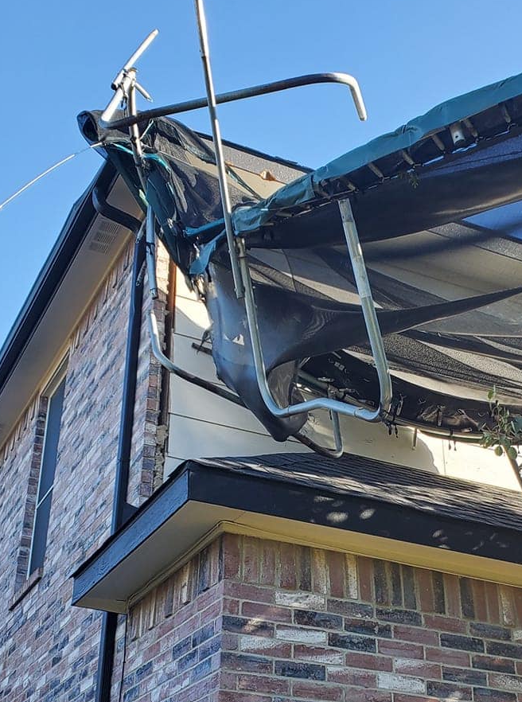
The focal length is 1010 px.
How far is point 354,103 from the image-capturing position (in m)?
3.55

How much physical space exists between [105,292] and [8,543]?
8.17 ft

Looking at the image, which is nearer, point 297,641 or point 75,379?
point 297,641

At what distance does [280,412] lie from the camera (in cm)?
399

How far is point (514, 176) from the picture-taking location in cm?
363

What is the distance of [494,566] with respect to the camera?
448cm

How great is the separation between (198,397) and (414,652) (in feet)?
6.14

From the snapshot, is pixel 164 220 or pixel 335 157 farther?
pixel 164 220

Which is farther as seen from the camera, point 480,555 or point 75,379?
point 75,379

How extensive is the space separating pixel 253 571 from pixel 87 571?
103 cm

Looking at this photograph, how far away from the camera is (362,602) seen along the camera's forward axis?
428 centimetres

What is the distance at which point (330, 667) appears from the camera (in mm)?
4072

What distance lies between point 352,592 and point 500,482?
216 centimetres

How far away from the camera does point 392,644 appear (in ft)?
14.0

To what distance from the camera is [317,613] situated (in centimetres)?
415

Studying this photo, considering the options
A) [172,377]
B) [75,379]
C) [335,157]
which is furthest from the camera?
[75,379]

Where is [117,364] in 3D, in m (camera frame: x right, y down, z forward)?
(-0.88, 0.09, 6.19)

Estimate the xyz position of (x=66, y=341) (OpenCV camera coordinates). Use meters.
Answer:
(-1.50, -0.07, 7.84)

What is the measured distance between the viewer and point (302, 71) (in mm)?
3956

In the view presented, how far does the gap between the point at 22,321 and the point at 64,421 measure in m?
0.93

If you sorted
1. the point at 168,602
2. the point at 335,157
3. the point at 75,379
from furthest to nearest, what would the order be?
the point at 75,379 → the point at 168,602 → the point at 335,157

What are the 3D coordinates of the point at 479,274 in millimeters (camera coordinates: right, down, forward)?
(908, -315, 4198)

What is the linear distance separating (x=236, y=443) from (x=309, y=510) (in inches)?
56.0
